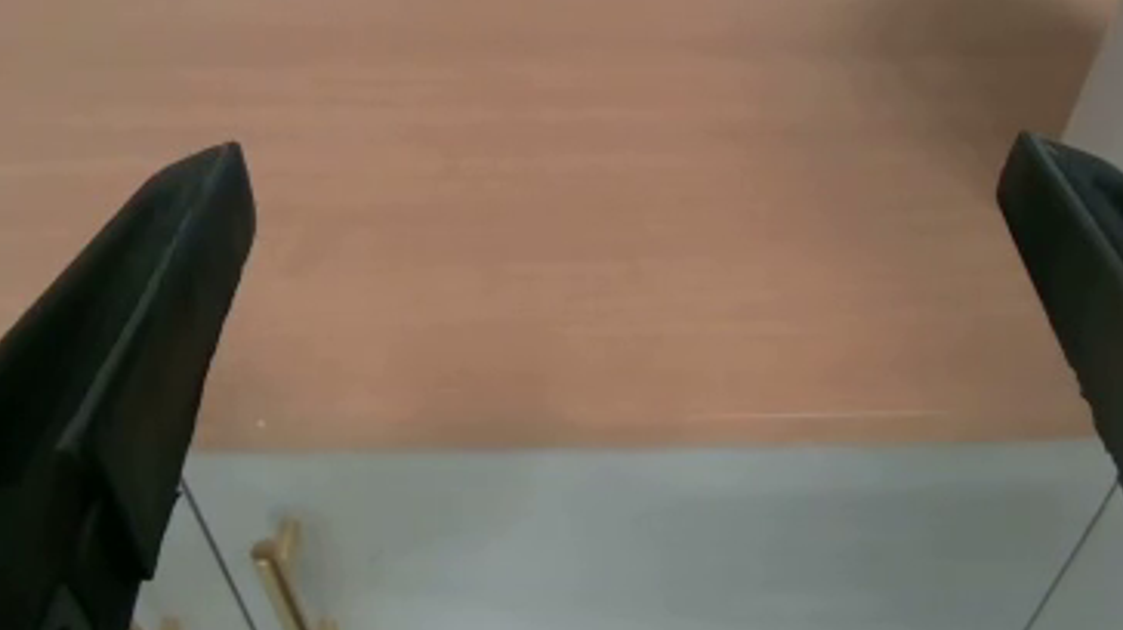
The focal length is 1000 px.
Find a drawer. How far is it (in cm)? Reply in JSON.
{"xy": [566, 591], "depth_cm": 48.0}
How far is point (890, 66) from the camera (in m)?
0.544
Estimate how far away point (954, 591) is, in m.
0.501
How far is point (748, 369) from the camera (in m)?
0.386
